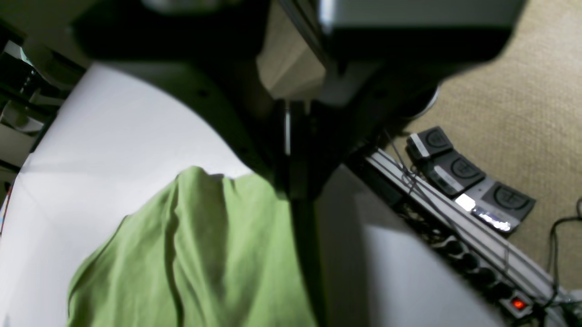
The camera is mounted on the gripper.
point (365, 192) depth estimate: 11cm
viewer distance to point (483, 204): 65cm
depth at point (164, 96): 30cm
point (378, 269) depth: 10cm
